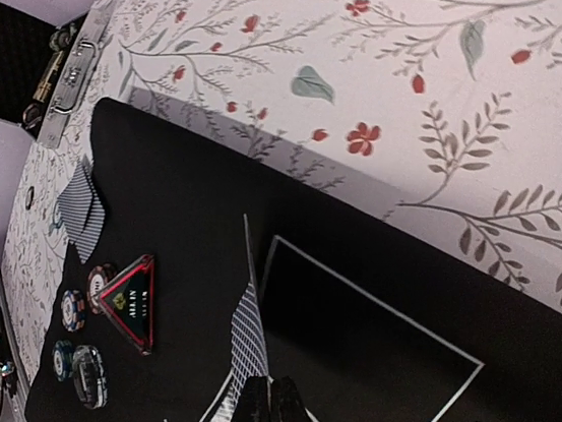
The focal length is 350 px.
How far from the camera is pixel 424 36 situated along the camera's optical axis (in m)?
0.142

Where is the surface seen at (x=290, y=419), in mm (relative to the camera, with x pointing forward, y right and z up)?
(68, 2, -47)

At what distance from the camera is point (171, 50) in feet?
0.882

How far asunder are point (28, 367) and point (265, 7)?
0.552 metres

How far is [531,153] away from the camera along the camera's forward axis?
0.358 feet

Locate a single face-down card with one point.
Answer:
(249, 347)

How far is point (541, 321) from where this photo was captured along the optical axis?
3.41 inches

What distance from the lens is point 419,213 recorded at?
0.436 feet

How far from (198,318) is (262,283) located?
5.5 cm

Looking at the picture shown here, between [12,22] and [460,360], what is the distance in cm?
72.6

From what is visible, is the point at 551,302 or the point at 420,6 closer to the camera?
the point at 551,302

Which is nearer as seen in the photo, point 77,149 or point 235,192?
point 235,192

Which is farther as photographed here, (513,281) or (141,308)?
(141,308)

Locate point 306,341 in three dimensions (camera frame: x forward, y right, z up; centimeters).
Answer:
(14.0, 1.1, -5.5)

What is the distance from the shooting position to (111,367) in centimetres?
23.8

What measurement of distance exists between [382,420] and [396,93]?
0.461ft

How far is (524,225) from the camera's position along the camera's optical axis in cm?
10.7

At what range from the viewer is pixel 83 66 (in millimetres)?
385
